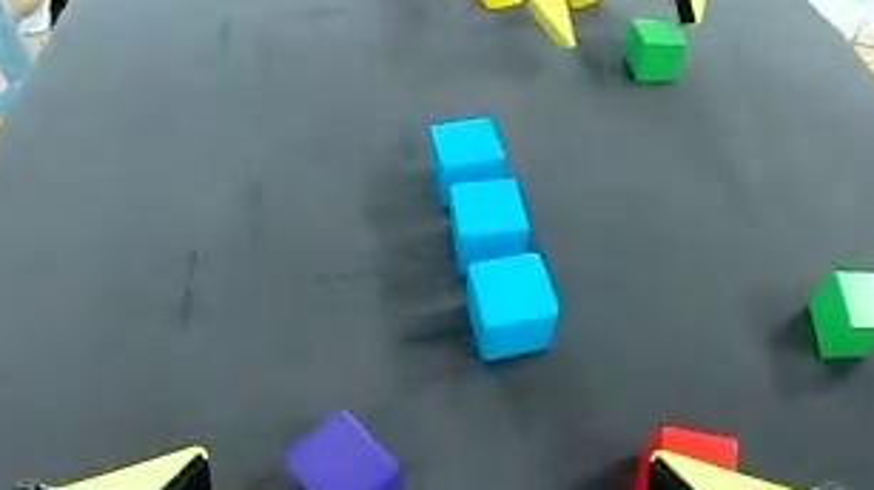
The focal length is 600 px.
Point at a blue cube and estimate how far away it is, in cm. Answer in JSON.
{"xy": [516, 311], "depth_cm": 22.7}
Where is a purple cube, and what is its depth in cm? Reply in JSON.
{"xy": [351, 477], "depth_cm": 19.0}
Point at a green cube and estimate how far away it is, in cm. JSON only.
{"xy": [849, 311], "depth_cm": 21.7}
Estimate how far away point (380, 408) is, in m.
0.235
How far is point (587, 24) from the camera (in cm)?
39.8
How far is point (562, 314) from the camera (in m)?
0.259
